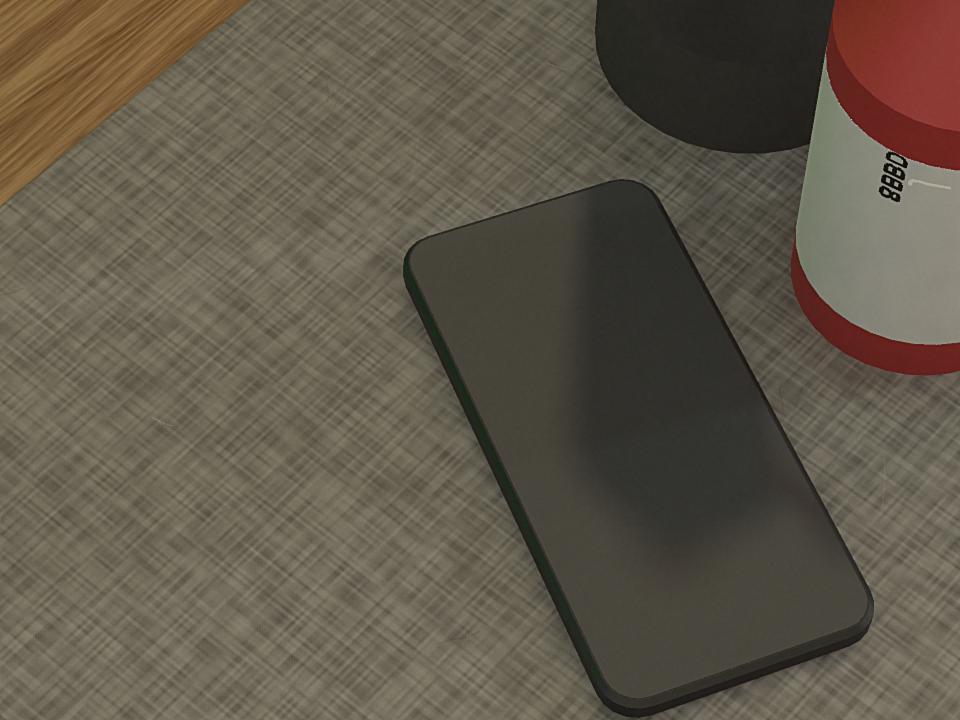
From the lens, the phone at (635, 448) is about 78.8 cm away.
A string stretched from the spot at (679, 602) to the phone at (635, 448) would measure 4.9 cm.
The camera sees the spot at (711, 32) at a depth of 81.7 cm.
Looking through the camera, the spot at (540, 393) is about 79.8 cm away.
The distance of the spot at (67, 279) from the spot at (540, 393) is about 14.0 cm.
